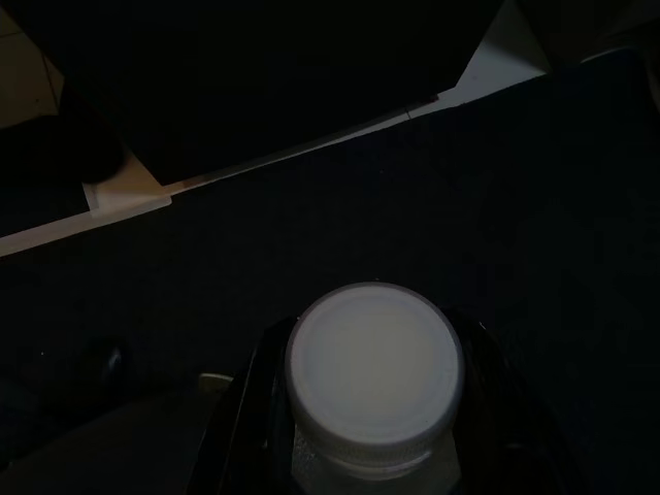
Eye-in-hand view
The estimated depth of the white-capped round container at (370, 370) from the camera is 7.5 centimeters.
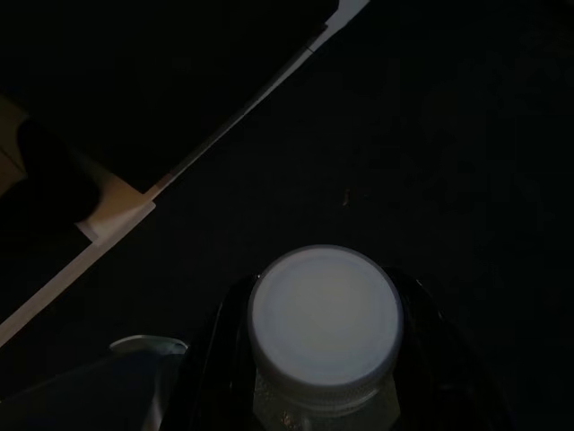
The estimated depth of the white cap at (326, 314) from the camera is 7.3 centimeters.
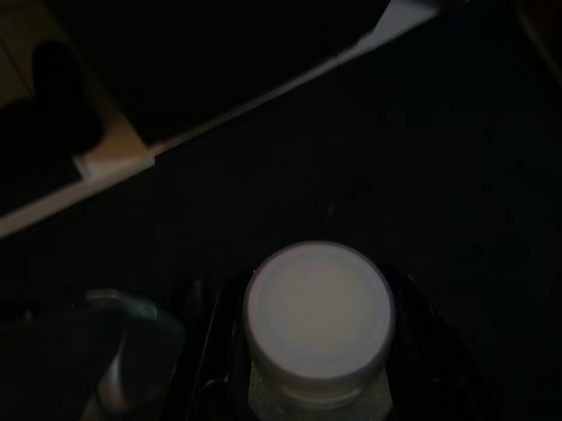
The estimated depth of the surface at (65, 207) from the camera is 63.6 centimeters.
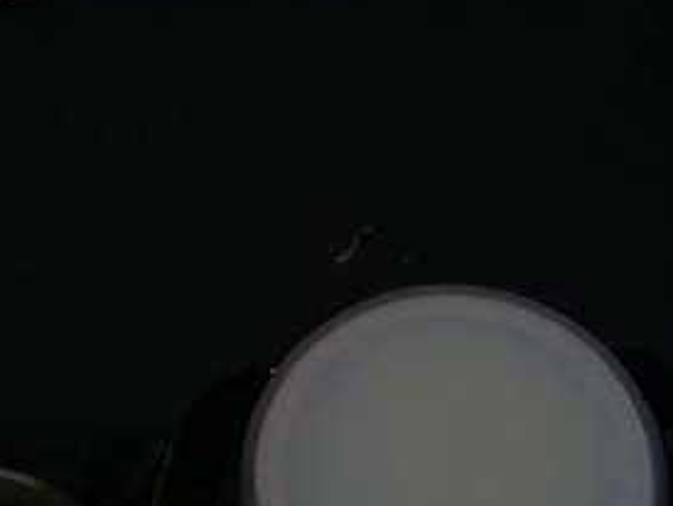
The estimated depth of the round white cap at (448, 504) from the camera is 7.6 centimeters.
